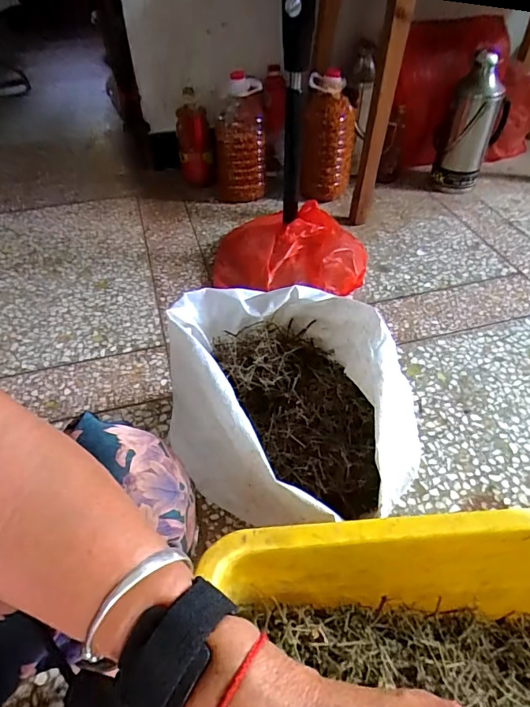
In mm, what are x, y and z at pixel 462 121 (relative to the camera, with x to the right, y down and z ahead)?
(530, -621, 1207)

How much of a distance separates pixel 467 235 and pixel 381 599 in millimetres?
1078

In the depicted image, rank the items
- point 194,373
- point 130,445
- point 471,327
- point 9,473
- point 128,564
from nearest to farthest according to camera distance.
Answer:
point 128,564, point 9,473, point 130,445, point 194,373, point 471,327

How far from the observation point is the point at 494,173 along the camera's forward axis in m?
1.38

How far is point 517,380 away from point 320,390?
0.54 metres

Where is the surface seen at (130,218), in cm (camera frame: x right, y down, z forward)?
(-43.4, -43.7, 145.4)

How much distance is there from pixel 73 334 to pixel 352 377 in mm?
748

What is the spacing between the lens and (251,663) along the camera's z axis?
19.1cm

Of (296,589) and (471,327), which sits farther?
(471,327)

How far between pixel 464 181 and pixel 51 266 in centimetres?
122.8

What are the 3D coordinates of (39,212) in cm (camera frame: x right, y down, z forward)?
(-75.5, -47.2, 151.0)

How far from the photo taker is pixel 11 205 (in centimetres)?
154.8

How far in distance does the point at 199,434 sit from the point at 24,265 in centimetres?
97.5

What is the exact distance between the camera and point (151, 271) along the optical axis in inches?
48.14

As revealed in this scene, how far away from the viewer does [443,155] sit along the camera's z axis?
4.215 ft

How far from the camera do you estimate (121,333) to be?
1.05 metres

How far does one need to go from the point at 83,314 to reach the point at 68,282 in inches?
5.87

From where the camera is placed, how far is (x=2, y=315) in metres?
1.12

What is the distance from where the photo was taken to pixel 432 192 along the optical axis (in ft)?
4.44

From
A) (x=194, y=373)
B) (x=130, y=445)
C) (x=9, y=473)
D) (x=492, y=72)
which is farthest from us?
(x=492, y=72)

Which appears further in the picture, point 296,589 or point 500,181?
point 500,181

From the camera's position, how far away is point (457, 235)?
122.2 centimetres

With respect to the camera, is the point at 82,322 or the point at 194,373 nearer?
the point at 194,373
